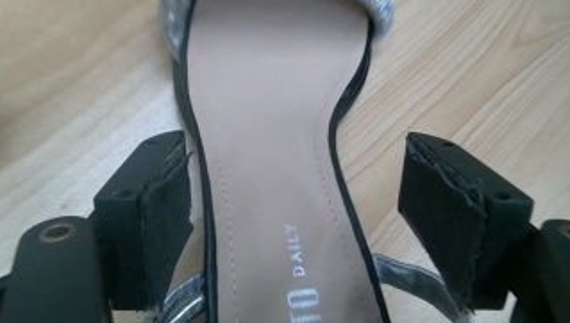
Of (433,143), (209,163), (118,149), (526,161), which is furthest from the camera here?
(526,161)

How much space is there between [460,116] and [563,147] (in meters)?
0.061

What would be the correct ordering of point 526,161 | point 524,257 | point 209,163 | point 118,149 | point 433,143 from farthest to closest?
point 526,161 > point 118,149 > point 209,163 > point 433,143 > point 524,257

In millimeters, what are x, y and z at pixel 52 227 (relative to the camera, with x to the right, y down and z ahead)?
(-43, 12, 70)

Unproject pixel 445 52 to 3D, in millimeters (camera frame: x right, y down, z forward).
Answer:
(83, -56, 203)

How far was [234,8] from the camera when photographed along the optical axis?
0.539 ft

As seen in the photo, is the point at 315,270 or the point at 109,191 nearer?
the point at 109,191

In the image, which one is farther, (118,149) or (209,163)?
(118,149)

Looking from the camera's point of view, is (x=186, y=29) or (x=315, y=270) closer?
(x=315, y=270)

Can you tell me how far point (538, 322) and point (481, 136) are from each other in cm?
14.3

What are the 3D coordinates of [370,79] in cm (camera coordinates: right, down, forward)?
(4.1, -3.9, 18.8)

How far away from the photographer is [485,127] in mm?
196

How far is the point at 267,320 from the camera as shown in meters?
0.103

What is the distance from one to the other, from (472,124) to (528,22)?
0.262 feet

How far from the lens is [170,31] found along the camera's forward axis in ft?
0.492

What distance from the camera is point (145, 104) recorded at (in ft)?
0.520

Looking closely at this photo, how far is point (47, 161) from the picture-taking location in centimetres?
14.4

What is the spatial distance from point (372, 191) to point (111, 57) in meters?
0.126

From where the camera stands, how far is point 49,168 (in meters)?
0.143

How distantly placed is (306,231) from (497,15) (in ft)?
0.597

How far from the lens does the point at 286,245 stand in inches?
4.50

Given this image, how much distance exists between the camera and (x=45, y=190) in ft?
0.462

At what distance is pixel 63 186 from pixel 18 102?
0.126 ft
